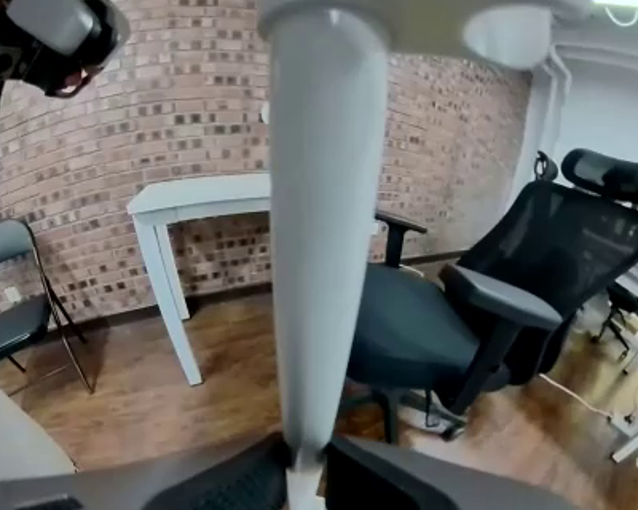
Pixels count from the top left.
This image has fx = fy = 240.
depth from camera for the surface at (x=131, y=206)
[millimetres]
approx. 545 millimetres

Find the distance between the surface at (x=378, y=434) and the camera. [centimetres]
approx. 70.7 centimetres

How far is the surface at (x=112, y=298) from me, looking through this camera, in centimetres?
approx. 108.3 centimetres

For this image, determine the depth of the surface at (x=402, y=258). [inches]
approx. 83.0 inches

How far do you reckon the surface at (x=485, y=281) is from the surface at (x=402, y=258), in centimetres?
approx. 189.0 centimetres

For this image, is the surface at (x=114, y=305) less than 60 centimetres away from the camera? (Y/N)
N

